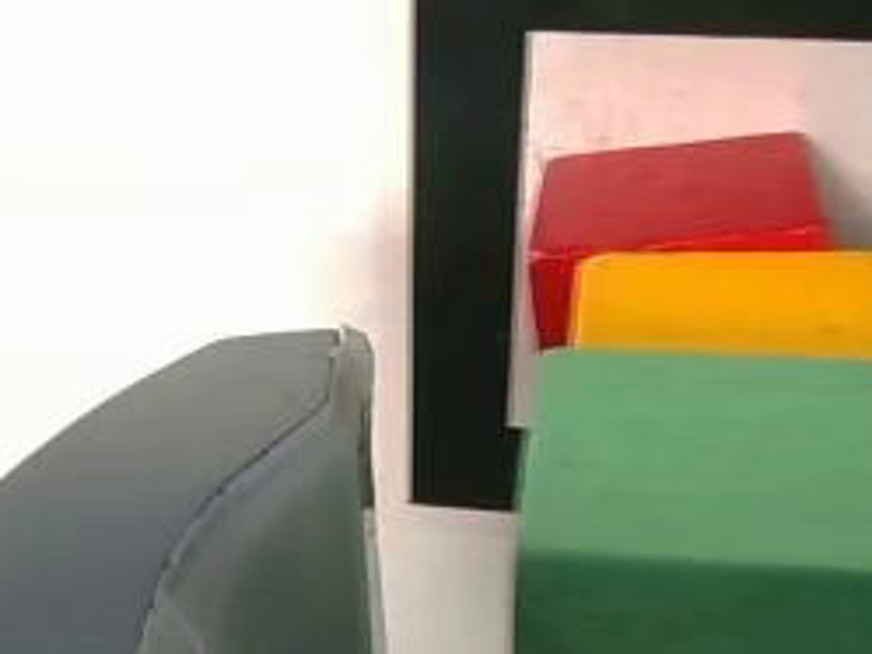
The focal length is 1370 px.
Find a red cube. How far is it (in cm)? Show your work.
Position in the image: (744, 190)
Endpoints: (530, 259), (815, 184)
Span in pixels = √((815 − 530)² + (259 − 184)²) = 295 px
Actual span ≈ 4.2 cm
Depth = focal length × actual span / span in pixels = 1370 × 4.2 / 295 = 19.5 cm
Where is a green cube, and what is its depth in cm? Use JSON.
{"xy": [712, 575], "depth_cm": 11.3}
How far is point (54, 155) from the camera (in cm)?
23.3
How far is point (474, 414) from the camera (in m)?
0.245
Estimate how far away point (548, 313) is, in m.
0.194
